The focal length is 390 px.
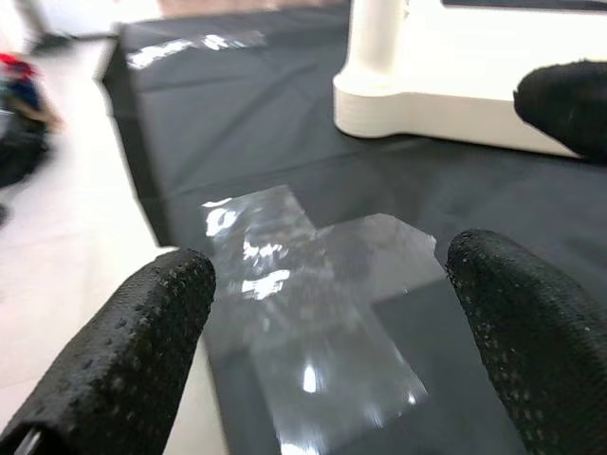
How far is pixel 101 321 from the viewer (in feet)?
0.21

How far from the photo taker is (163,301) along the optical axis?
7.1 centimetres

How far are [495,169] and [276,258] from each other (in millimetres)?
170

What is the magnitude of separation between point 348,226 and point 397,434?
113mm

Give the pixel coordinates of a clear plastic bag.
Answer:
(314, 294)

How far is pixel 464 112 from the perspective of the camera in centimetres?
28.1

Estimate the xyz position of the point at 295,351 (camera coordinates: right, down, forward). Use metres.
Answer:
(-0.005, 0.052, 0.157)

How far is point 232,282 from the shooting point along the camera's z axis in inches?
7.31

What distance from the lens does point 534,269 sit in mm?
73

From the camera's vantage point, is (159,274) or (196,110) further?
(196,110)

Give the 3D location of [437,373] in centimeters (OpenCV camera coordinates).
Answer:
(5.0, 5.8, 14.8)

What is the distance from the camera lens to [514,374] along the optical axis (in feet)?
0.24

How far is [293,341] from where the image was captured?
0.526ft

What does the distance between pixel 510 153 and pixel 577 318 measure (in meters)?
0.25

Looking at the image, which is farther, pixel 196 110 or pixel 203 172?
pixel 196 110

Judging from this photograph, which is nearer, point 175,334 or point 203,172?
point 175,334

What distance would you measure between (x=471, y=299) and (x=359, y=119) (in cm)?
22.5

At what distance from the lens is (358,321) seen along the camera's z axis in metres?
0.17
